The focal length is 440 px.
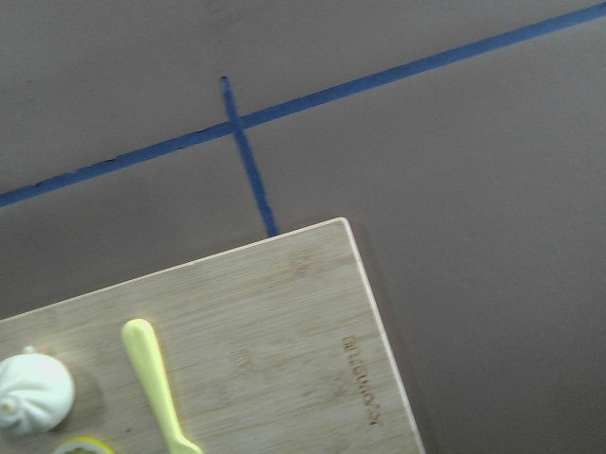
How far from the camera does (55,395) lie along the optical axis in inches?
12.42

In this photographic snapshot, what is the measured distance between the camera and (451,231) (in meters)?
0.338

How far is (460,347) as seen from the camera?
0.339m

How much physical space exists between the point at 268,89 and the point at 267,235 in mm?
113

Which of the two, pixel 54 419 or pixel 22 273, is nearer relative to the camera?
pixel 54 419

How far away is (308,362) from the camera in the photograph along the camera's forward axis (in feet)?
1.107

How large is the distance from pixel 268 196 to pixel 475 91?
178mm

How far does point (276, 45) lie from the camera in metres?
0.340

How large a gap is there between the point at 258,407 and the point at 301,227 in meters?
0.142

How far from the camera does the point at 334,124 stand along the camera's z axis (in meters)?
0.340

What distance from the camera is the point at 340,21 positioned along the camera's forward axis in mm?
338

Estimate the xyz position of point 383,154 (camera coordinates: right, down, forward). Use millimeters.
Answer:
(61, -58, 339)

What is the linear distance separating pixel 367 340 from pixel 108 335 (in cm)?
19.9

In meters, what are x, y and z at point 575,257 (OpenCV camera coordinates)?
(0.207, 0.021, 0.335)

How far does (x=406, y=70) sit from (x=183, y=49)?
17.3cm

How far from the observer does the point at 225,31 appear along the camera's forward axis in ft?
1.116

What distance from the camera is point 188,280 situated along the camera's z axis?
0.338m

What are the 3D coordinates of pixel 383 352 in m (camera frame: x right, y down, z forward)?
(0.061, 0.094, 0.335)

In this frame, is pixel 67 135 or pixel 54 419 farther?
pixel 67 135

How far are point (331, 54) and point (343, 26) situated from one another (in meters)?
0.023
